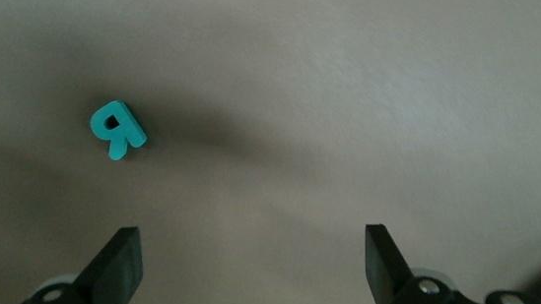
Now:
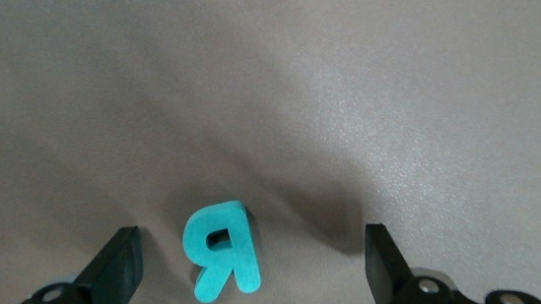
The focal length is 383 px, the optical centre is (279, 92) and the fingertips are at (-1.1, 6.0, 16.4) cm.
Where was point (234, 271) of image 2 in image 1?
[126, 137]
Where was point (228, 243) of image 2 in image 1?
[117, 123]
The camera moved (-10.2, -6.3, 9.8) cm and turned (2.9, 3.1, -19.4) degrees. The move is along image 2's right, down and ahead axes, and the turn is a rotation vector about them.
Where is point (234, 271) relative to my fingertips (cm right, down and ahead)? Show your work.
In image 1: (126, 137)
Lens distortion: small
With the camera's turn undone = (126, 137) rotated by (-2.9, -3.1, 19.4) degrees = (91, 99)
Shift in y = 99 - 271 = -172 px
Pixels from centre = 99 - 92 = 7 px
Depth = (focal length · move down - pixels from centre · move ahead) / shift = (383 · (-6.3) - 7 · 9.8) / (-172) = (-2412.9 - 68.6) / (-172) = -2481.5 / (-172) = 14.4 cm
Right of the camera = (x - centre x) · depth / focal length = (234 - 279) · 14.4 / 383 = -1.7 cm
Down from the camera = (y - centre y) · depth / focal length = (271 - 92) · 14.4 / 383 = 6.7 cm
From the fingertips = (right, down, depth) - fingertips = (-1.7, 6.7, 14.4) - (-1.1, 6.0, 16.4) = (-0.6, 0.7, -2.0) cm
Between the fingers? yes
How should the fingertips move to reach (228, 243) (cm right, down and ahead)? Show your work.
In image 1: (117, 123)
Lens distortion: small
With the camera's turn undone = (117, 123) rotated by (-2.9, -3.1, 19.4) degrees = (88, 82)
Shift in y = 82 - 243 = -161 px
Pixels from centre = 82 - 92 = -10 px
Depth = (focal length · move down - pixels from centre · move ahead) / shift = (383 · (-6.3) - (-10) · 9.8) / (-161) = (-2412.9 - (-98)) / (-161) = -2314.9 / (-161) = 14.4 cm
Right of the camera = (x - centre x) · depth / focal length = (228 - 279) · 14.4 / 383 = -1.9 cm
Down from the camera = (y - centre y) · depth / focal length = (243 - 92) · 14.4 / 383 = 5.7 cm
From the fingertips = (right, down, depth) - fingertips = (-1.9, 5.7, 14.4) - (-1.1, 6.0, 16.4) = (-0.8, -0.3, -2.0) cm
Between the fingers? yes
